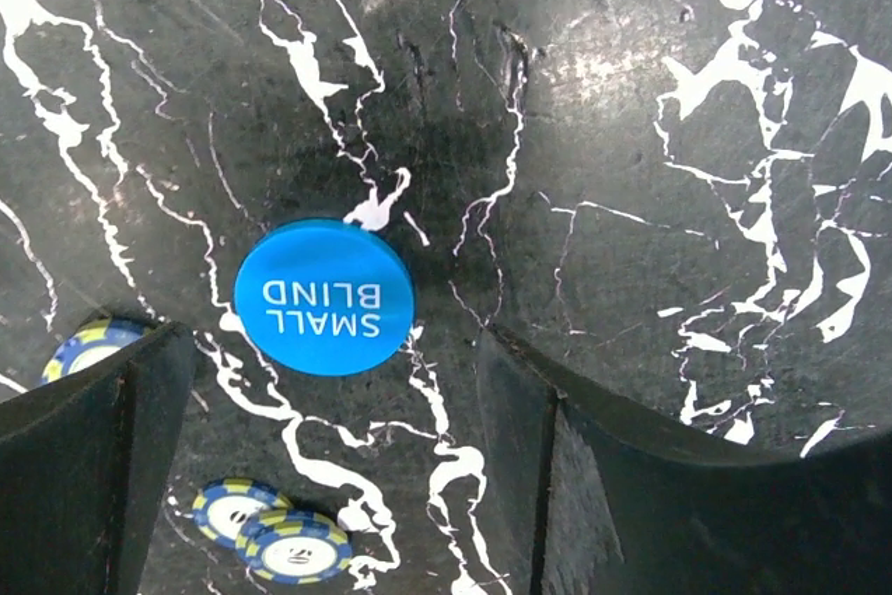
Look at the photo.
How wide is the blue small-blind button, so I know how far to open the claw?
A) 5.0cm
B) 7.8cm
C) 3.1cm
Answer: A) 5.0cm
